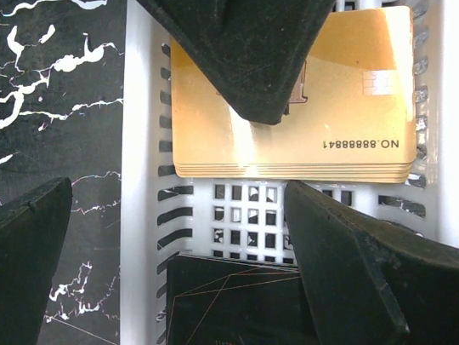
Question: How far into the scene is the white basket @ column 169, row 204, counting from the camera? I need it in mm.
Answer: Roughly 152 mm

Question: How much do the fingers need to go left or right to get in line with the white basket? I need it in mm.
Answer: 3 mm left

